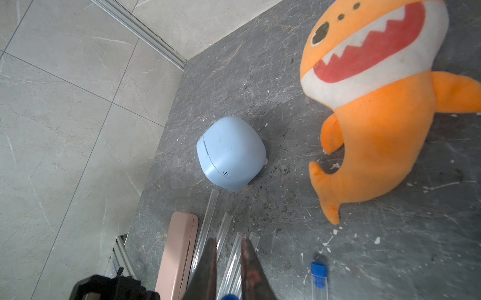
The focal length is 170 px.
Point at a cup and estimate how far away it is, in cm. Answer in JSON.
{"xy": [230, 153], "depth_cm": 22.7}
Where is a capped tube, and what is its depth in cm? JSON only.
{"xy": [319, 285], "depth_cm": 18.2}
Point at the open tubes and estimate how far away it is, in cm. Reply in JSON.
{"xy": [208, 220], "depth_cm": 33.8}
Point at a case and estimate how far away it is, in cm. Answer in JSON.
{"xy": [176, 247], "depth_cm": 33.7}
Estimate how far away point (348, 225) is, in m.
0.187
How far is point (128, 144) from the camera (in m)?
0.638
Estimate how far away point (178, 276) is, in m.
0.315
